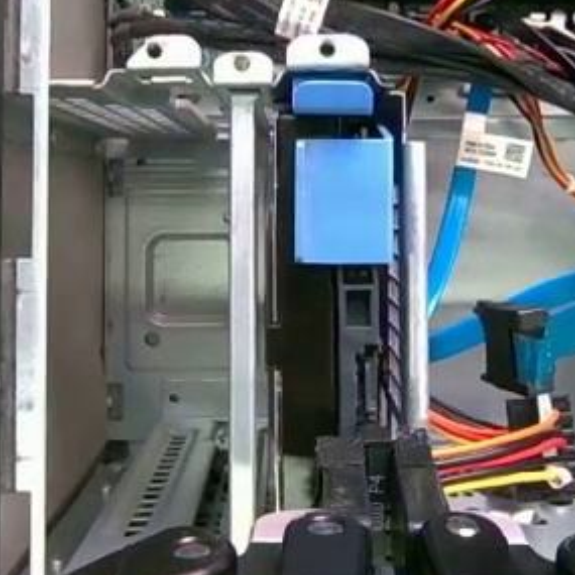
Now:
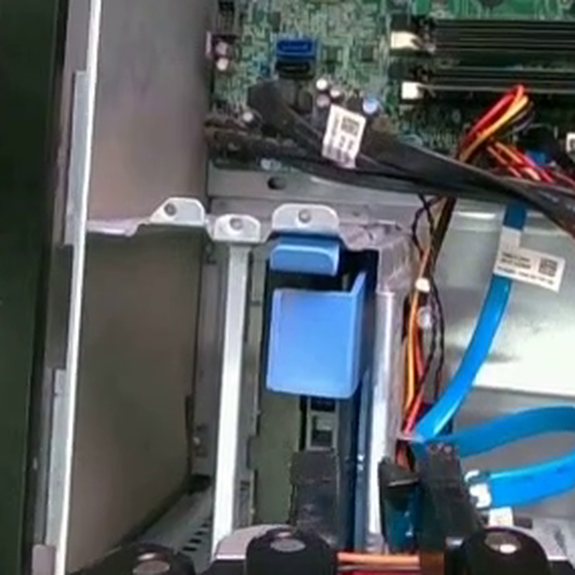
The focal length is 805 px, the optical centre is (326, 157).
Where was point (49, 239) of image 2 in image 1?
out of view
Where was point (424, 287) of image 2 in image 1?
hidden
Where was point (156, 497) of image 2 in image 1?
[82, 462]
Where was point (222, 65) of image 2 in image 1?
out of view
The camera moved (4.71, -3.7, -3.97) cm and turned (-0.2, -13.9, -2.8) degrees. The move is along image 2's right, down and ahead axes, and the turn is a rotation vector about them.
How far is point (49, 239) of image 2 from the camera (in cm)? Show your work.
Match in image 1: out of view, so can't triangulate
Estimated depth ~ 20.2 cm
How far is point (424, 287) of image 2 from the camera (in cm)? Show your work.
Match in image 1: hidden, so can't triangulate
Estimated depth ~ 28.3 cm
